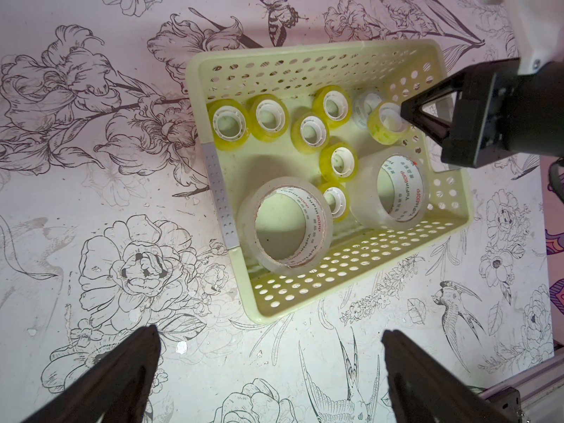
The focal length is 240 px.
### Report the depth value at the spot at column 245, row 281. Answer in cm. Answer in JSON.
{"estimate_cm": 18.8}

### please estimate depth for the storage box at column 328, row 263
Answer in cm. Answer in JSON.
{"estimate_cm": 26.8}

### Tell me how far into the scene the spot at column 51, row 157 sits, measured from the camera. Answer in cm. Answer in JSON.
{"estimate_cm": 20.3}

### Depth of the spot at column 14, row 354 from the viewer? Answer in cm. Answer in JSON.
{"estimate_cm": 19.0}

